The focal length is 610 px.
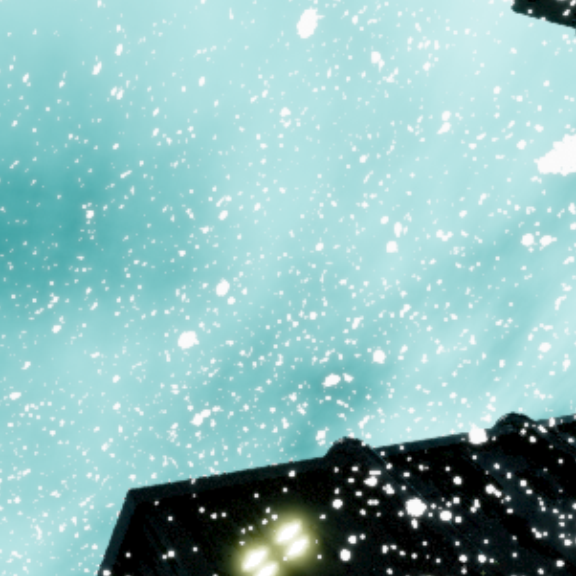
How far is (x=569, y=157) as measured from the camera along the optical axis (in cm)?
141

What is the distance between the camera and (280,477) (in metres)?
26.3

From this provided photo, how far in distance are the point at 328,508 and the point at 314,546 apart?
2799mm

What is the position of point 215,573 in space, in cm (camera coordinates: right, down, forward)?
(-261, 1023, 2072)

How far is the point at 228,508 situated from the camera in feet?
79.4

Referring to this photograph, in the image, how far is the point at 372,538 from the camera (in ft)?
87.0

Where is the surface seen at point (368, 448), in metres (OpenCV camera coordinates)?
(3.77, 7.75, 29.63)

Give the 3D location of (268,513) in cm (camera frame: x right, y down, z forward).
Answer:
(-84, 954, 2509)

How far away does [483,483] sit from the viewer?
33829mm

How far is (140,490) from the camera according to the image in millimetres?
21622

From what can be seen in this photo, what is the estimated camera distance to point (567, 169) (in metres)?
1.41

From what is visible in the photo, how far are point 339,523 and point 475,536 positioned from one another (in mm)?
7889

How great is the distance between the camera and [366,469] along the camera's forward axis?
29.2 metres

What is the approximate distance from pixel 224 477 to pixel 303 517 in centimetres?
414

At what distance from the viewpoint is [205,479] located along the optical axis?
78.3 feet
